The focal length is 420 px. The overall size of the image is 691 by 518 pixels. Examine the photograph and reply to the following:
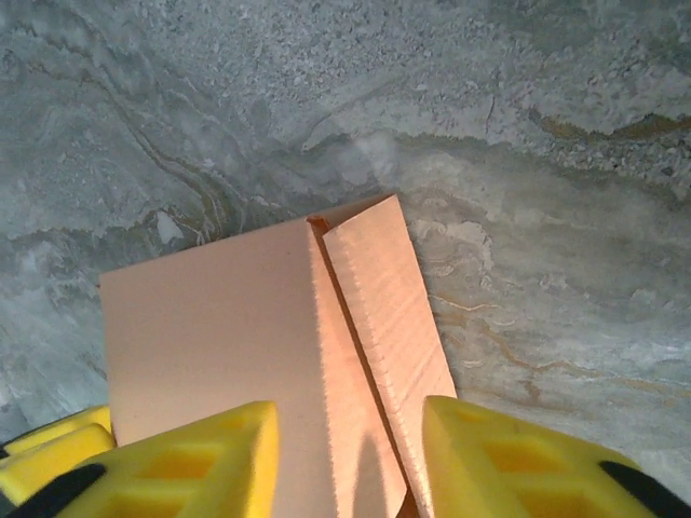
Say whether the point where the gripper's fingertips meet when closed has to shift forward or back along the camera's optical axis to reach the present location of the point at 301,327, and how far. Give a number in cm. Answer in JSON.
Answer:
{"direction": "forward", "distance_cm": 2.1}

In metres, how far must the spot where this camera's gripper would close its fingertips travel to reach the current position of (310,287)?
0.036

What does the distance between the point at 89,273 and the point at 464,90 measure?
294mm

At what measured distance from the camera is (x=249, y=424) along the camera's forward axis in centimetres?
7.8

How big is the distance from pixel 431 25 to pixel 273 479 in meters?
0.125

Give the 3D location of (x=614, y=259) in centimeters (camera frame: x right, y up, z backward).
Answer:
(7.3, 0.0, -11.4)

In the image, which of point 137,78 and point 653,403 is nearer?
point 653,403

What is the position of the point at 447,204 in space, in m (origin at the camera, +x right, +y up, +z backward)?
(0.032, 0.018, -0.136)

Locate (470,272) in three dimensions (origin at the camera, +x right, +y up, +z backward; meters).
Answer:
(0.041, -0.004, -0.139)

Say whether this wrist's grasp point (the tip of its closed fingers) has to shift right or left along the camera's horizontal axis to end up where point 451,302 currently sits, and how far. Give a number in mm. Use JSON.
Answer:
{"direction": "right", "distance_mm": 36}

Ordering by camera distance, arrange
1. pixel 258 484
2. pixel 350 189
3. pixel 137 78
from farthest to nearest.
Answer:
1. pixel 137 78
2. pixel 350 189
3. pixel 258 484

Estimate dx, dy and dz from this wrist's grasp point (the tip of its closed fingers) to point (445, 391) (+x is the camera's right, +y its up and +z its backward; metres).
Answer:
(0.034, -0.011, -0.056)

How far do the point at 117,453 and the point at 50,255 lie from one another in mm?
335

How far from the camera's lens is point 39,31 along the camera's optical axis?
23.3 centimetres

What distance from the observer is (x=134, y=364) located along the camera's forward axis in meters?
0.179

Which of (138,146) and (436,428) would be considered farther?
(138,146)

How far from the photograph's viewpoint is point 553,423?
0.462 feet

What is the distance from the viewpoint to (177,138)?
0.199 m

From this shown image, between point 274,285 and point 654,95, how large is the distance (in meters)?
0.106

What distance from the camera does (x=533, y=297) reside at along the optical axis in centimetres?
13.0

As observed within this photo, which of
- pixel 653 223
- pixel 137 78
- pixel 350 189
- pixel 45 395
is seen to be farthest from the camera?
pixel 45 395

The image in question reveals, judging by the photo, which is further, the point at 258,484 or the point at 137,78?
the point at 137,78

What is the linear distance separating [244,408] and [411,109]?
9.9cm

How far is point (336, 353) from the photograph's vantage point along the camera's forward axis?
0.366ft

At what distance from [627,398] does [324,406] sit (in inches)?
3.60

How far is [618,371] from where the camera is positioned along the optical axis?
12.4cm

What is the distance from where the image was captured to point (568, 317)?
0.126 metres
